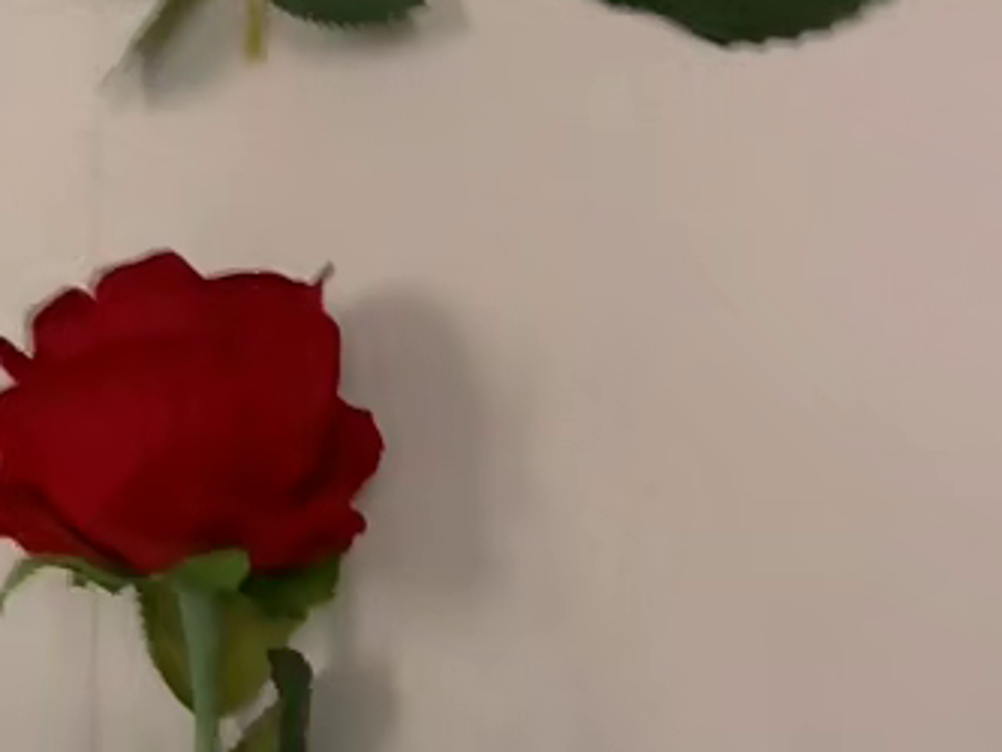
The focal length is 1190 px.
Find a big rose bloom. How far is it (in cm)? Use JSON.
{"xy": [151, 413], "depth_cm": 22.0}
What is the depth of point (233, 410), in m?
0.223
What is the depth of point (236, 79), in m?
0.308
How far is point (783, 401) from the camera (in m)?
0.252
